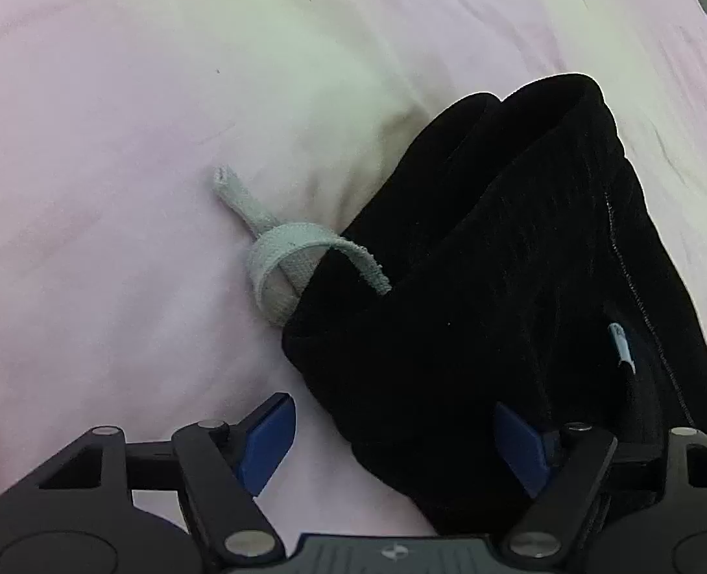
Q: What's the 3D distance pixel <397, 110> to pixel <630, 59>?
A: Roughly 43.2 centimeters.
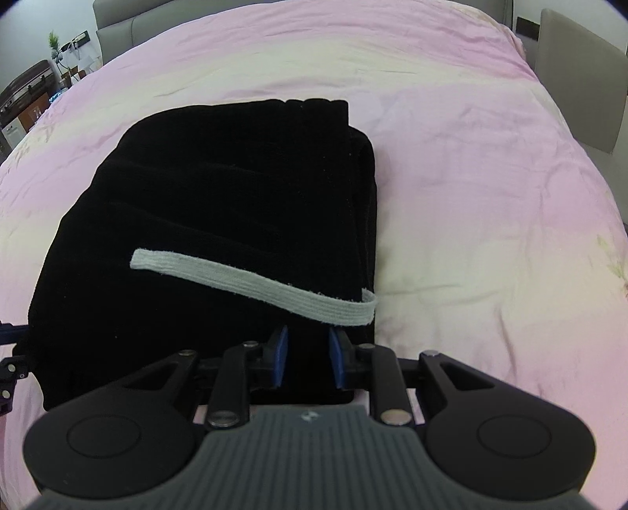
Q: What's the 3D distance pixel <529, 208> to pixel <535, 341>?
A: Roughly 10.8 centimeters.
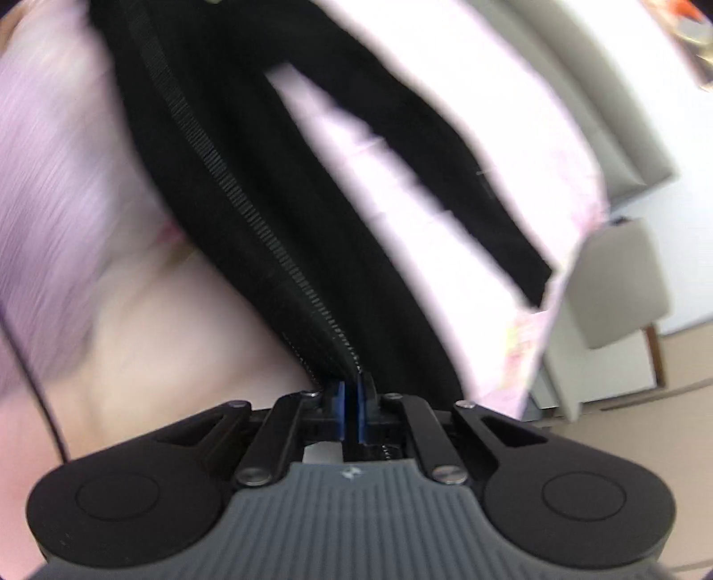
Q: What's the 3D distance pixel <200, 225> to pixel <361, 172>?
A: Roughly 19.5 centimeters.
